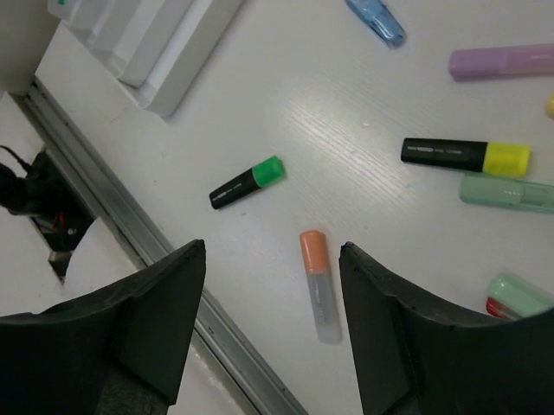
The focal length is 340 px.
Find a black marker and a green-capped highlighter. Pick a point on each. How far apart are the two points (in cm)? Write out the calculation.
Black marker: at (268, 172), depth ≈ 39.2 cm
Green-capped highlighter: at (481, 189), depth ≈ 29.9 cm
Gap across the image ≈ 19.4 cm
Depth gap = 39.2 - 29.9 = 9.3 cm
Straight-line distance = √(gap across the image² + depth gap²) = √(19.4² + 9.3²) = 21.5 cm
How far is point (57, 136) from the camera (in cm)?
61.2
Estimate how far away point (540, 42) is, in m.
0.30
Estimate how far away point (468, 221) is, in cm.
31.2
